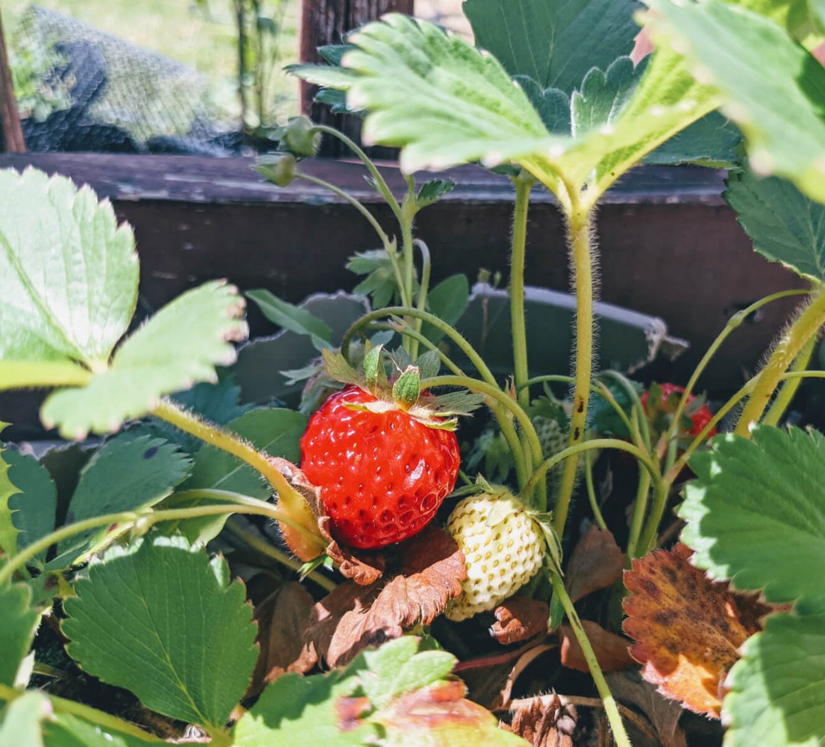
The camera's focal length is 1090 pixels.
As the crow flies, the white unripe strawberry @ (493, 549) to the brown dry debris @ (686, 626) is 0.043 m.
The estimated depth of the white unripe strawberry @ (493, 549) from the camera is 0.226 m.
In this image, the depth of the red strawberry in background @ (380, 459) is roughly 0.223 m.
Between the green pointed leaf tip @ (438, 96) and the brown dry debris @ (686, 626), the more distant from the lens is the brown dry debris.
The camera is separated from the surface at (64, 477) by 0.266 m.
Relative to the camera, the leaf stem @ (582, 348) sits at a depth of 0.224 m.
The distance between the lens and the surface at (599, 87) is 0.214 m.
